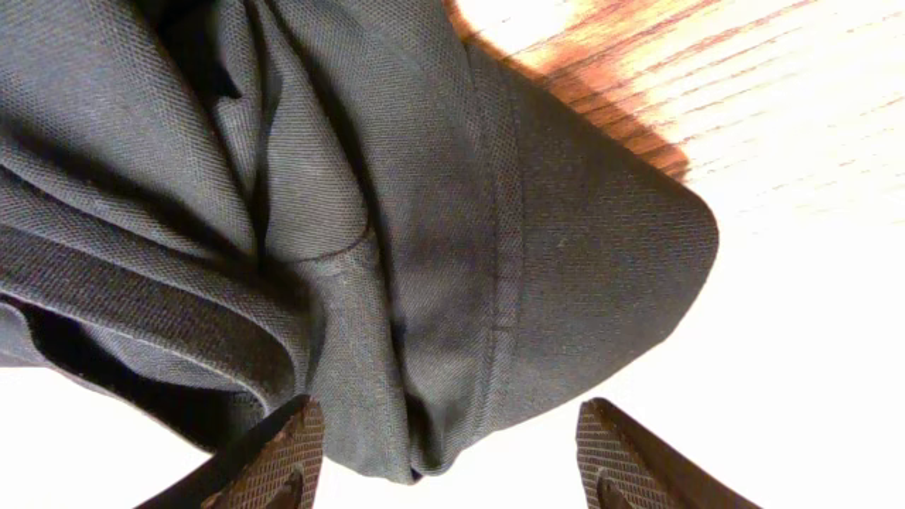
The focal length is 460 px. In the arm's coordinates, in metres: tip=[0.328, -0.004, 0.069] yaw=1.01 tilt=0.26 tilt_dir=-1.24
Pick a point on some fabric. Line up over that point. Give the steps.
Fabric: pixel (318, 217)
Going straight down, the gripper lands at: (480, 256)
Error right in the picture ≈ -0.049 m
Error up in the picture ≈ 0.012 m
Picture right, in the arm's axes = (cos(yaw), sin(yaw)) = (cos(1.01), sin(1.01)) = (0.532, 0.847)
Picture up, in the arm's axes = (-sin(yaw), cos(yaw)) = (-0.847, 0.532)
Move = error right · picture right + error up · picture up = -0.049 · (0.532, 0.847) + 0.012 · (-0.847, 0.532) = (-0.036, -0.035) m
Target = tip + move = (0.328, -0.004) + (-0.036, -0.035) = (0.292, -0.039) m
Length of the move = √((-0.036)² + (-0.035)²) = 0.050 m
Lined up before moving (within 0.02 m)? 0.050 ≥ 0.02, so no
